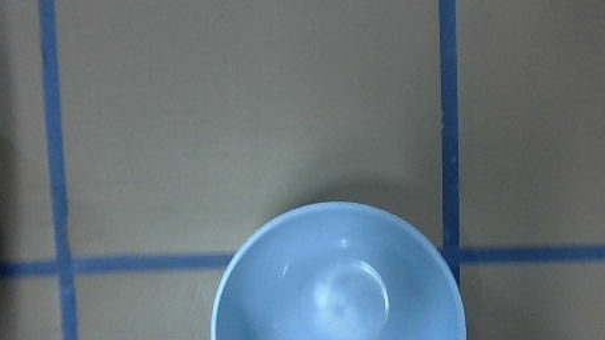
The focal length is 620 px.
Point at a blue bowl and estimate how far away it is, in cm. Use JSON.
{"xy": [340, 326], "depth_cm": 33.4}
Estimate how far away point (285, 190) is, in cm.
33.6
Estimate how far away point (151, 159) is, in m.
0.337
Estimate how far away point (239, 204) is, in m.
0.338
